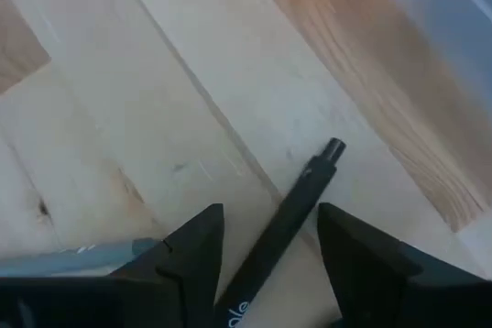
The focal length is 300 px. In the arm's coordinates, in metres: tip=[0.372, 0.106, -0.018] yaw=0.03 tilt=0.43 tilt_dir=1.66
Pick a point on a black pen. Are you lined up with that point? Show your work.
Black pen: at (289, 216)
Going straight down, the gripper lands at: (271, 216)
Error right in the picture ≈ 0.006 m
Error up in the picture ≈ 0.001 m
Picture right, in the arm's axes = (cos(yaw), sin(yaw)) = (cos(0.03), sin(0.03)) = (1.000, 0.030)
Picture up, in the arm's axes = (-sin(yaw), cos(yaw)) = (-0.030, 1.000)
Move = error right · picture right + error up · picture up = 0.006 · (1.000, 0.030) + 0.001 · (-0.030, 1.000) = (0.006, 0.001) m
New position = tip + move = (0.372, 0.106) + (0.006, 0.001) = (0.378, 0.107) m
Length of the move = √(0.006² + 0.001²) = 0.006 m
Lined up (within 0.02 m)? 0.006 < 0.02, so yes
